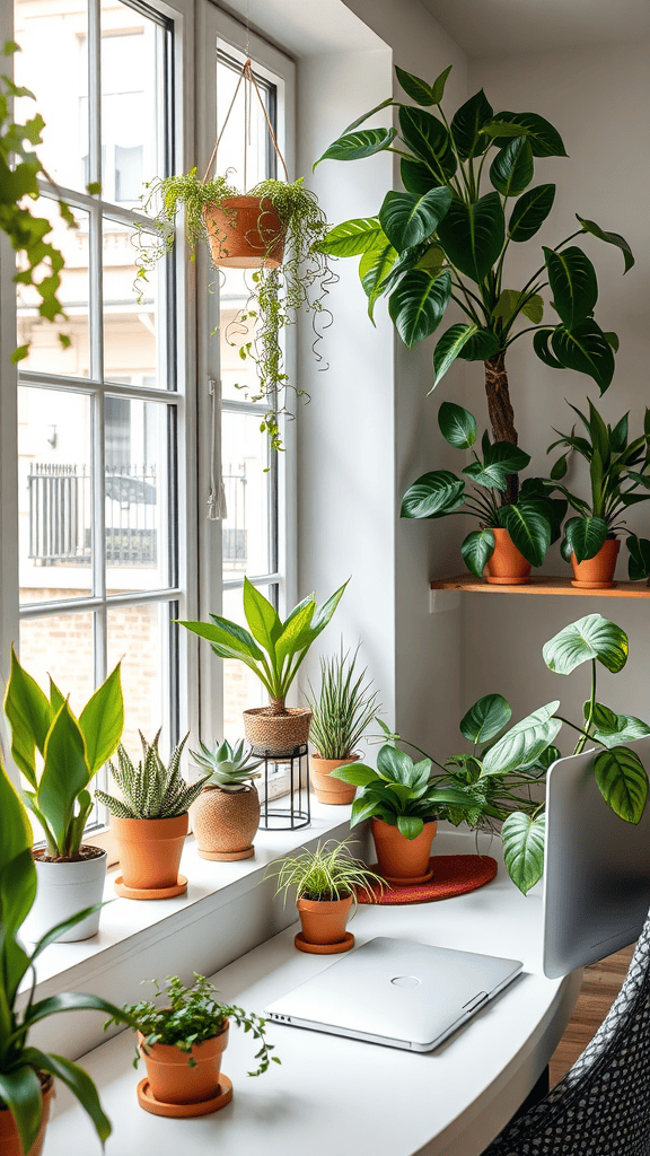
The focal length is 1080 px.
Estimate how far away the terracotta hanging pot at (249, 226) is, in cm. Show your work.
Edge pixels: (207, 231), (284, 231)
Actual size ≈ 15.7 cm
Size in the image = 284 - 207 = 77 px
Distance = focal length · actual size / size in the image = 1080 · 15.7 / 77 = 220.2 cm
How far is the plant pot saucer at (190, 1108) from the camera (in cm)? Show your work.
Edge pixels: (137, 1099), (232, 1094)
Actual size ≈ 12.7 cm
Size in the image = √((232 - 137)² + (1099 - 1094)²) = 95 px
Distance = focal length · actual size / size in the image = 1080 · 12.7 / 95 = 144.4 cm
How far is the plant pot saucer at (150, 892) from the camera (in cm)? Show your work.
Edge pixels: (113, 888), (187, 886)
Actual size ≈ 12.8 cm
Size in the image = √((187 - 113)² + (888 - 886)²) = 74 px
Distance = focal length · actual size / size in the image = 1080 · 12.8 / 74 = 186.8 cm
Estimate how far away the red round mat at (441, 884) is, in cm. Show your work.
Edge pixels: (357, 895), (497, 864)
Actual size ≈ 31.5 cm
Size in the image = √((497 - 357)² + (895 - 864)²) = 143 px
Distance = focal length · actual size / size in the image = 1080 · 31.5 / 143 = 237.9 cm
